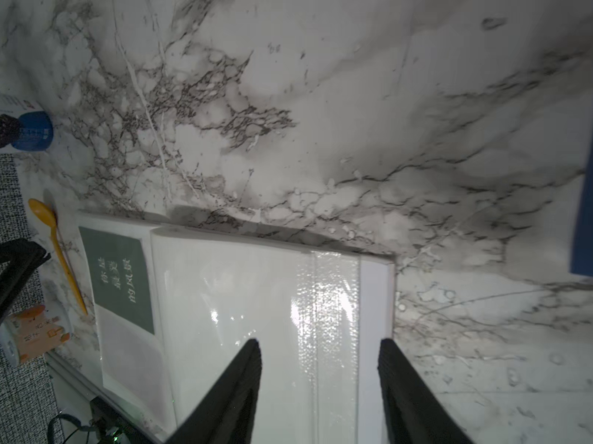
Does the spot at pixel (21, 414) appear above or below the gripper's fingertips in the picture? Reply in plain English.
In the picture, the spot at pixel (21, 414) is below the gripper's fingertips.
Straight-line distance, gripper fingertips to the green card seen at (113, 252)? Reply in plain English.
The distance from the fingertips to the green card is 0.315 metres.
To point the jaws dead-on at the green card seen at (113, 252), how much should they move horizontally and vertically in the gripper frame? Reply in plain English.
In the gripper's own frame, pointing the fingers straight at the green card seen at (113, 252) calls for a shift of 0.246 metres to the left and 0.079 metres down.
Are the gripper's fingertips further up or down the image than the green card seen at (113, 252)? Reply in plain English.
The gripper's fingertips are further down in the image.
